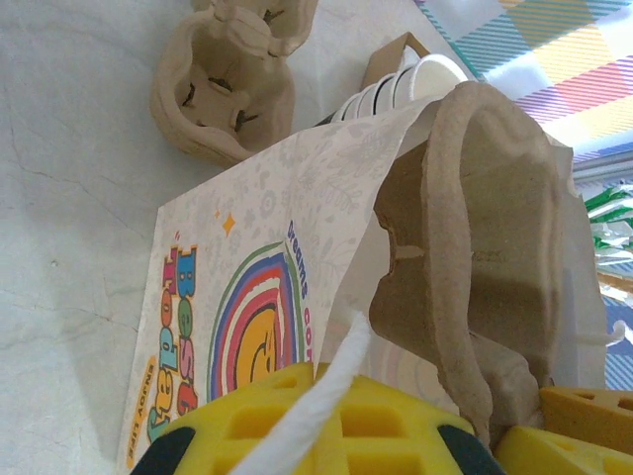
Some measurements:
(1) What's the z-distance of the bag at x=227, y=297 from the camera in metres? Reply in plain English.
Solution: 0.167 meters, roughly.
(2) What's the z-distance of the spot at pixel x=363, y=404 from the camera in metres? Reply in plain English.
Solution: 0.071 meters, roughly.
(3) What's the z-distance of the carrier at x=495, y=247 from the camera in metres? Reply in plain English.
Solution: 0.165 meters, roughly.
(4) What's the z-distance of the spot at pixel x=316, y=115 from the camera in metres? Reply in plain English.
Solution: 0.434 meters, roughly.
(5) What's the z-distance of the spot at pixel x=278, y=88 from the camera in metres? Reply in plain English.
Solution: 0.318 meters, roughly.
(6) What's the z-distance of the spot at pixel x=70, y=162 from the camera in metres? Reply in plain English.
Solution: 0.283 meters, roughly.
